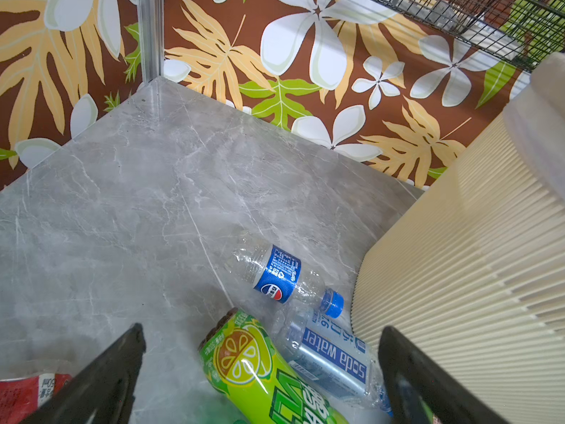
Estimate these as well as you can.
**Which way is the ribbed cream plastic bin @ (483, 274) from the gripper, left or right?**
right

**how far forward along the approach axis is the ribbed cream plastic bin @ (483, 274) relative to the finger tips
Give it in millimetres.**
about 78 millimetres

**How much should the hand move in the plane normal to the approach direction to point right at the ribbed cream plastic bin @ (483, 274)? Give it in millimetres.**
right: 171 millimetres and down: 38 millimetres

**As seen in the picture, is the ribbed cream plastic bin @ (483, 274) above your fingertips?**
yes

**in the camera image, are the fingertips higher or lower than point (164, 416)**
higher

